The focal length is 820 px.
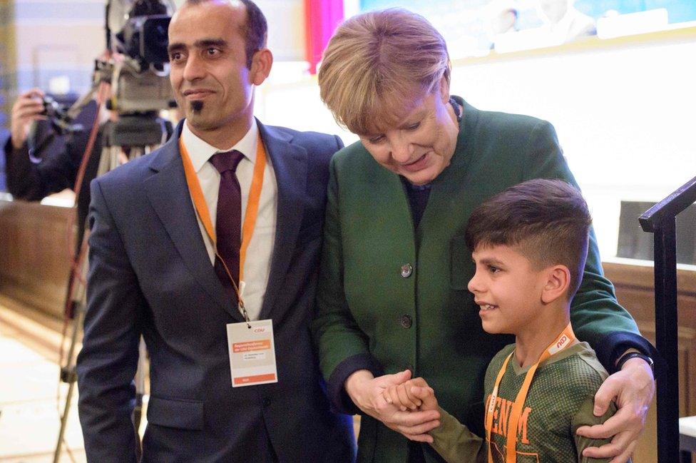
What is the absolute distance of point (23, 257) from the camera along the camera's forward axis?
24.1 ft

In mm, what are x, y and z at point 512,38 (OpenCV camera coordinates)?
(559, -658, 2787)

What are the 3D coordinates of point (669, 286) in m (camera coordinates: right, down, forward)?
(0.54, 0.09, 1.39)

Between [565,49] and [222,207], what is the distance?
136 centimetres

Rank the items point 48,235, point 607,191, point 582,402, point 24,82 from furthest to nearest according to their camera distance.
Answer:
1. point 24,82
2. point 48,235
3. point 607,191
4. point 582,402

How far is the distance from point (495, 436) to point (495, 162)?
0.51 metres

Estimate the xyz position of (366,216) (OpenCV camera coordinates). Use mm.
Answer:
(37, -30, 1625)

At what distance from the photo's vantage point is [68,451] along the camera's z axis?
12.5 feet

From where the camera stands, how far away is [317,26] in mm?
4156

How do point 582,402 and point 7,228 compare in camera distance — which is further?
point 7,228

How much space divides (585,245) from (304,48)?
10.2ft

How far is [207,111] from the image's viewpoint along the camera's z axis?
1759mm

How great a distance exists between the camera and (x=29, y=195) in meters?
3.49

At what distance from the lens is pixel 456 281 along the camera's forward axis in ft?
5.02

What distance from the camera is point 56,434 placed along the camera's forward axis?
4.10 meters

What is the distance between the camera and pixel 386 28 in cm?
145

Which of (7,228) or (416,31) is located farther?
(7,228)

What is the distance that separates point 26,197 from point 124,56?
1251mm

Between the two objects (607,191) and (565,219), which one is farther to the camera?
(607,191)

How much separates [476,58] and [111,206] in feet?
5.31

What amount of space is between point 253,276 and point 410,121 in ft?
1.71

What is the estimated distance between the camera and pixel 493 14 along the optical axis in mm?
2881

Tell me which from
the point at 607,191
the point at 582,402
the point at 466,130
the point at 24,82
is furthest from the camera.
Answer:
the point at 24,82
